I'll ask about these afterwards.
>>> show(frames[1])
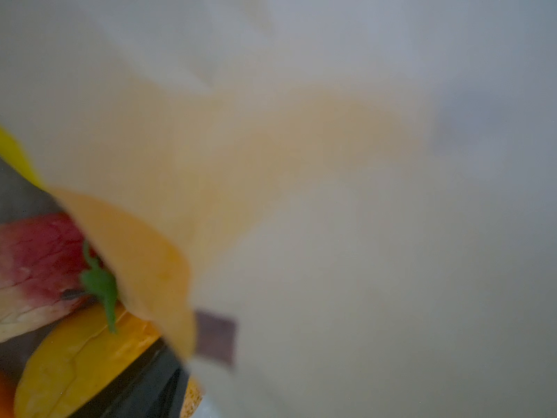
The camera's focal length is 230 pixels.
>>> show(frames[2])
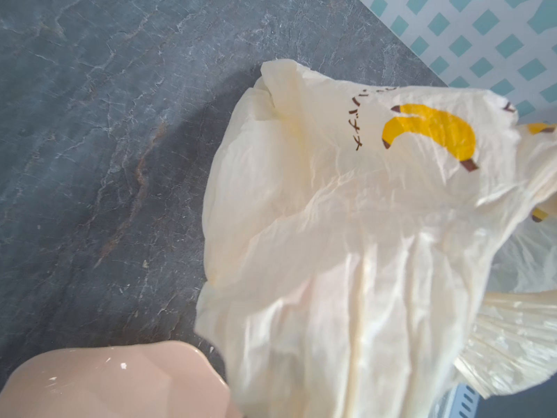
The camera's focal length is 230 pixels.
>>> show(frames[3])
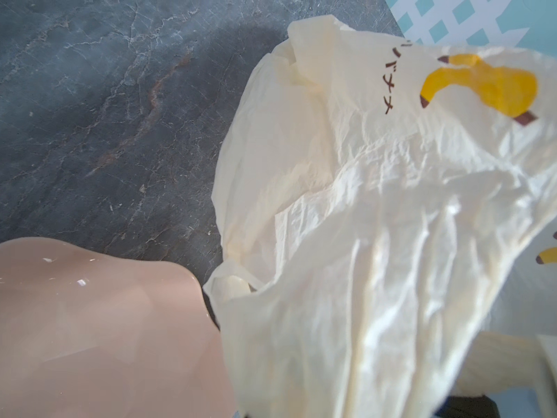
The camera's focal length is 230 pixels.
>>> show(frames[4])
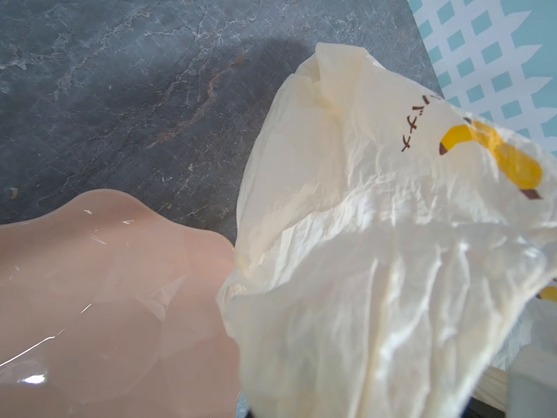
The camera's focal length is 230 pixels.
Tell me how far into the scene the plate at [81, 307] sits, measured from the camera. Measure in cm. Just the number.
22.1
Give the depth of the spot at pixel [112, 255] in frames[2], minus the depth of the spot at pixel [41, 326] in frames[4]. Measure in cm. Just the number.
5.5
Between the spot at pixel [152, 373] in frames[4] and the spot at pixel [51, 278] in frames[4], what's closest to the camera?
spot at pixel [51, 278] in frames[4]
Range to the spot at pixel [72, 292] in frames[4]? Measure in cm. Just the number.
21.7
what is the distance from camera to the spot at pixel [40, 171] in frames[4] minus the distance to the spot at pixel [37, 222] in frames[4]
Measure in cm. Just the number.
4.9
